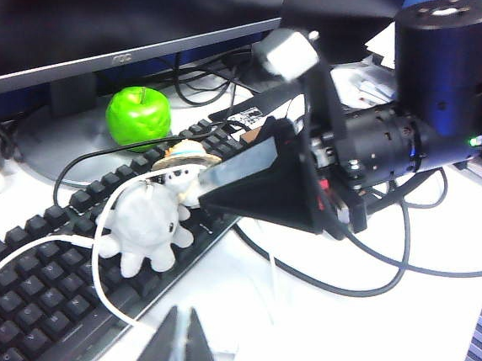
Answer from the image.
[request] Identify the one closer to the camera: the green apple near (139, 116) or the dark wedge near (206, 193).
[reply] The dark wedge
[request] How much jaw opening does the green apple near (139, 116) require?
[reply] About 7.9cm
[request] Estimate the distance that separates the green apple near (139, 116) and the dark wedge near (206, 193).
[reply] About 21.0cm
